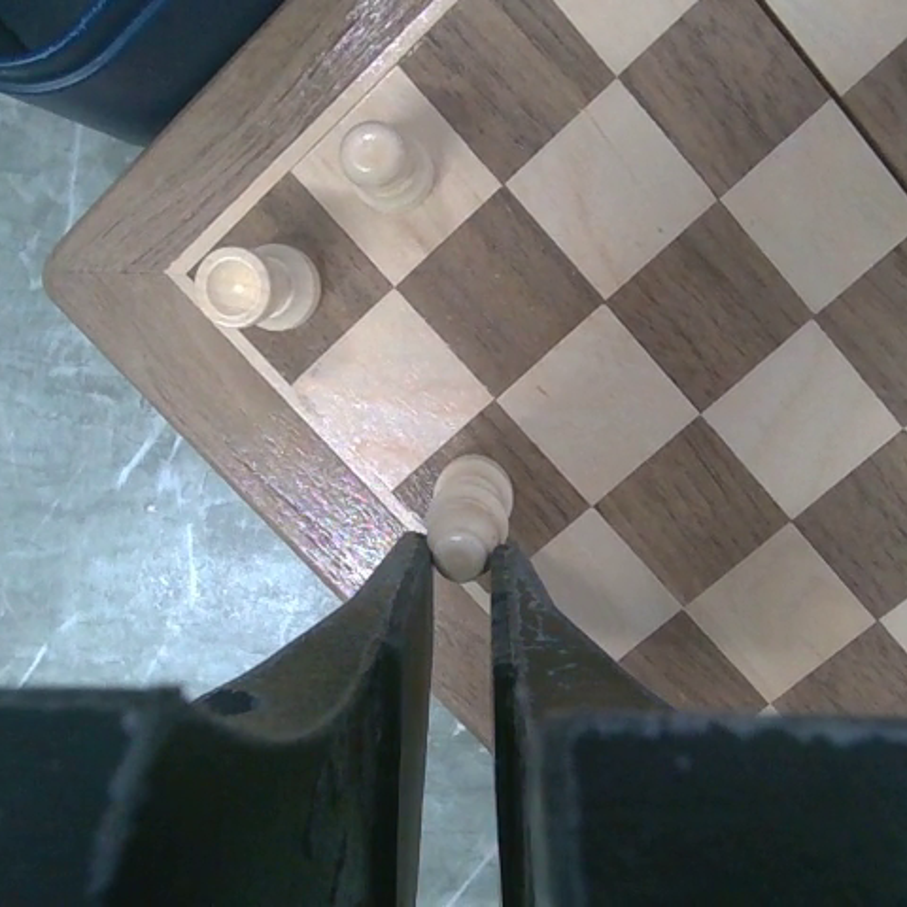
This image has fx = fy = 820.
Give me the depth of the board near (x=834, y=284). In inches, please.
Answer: 6.4
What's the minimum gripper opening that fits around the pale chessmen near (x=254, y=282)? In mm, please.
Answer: 13
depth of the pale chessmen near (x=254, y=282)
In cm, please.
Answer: 13.6
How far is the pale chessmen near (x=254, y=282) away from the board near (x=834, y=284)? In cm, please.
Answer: 11.2
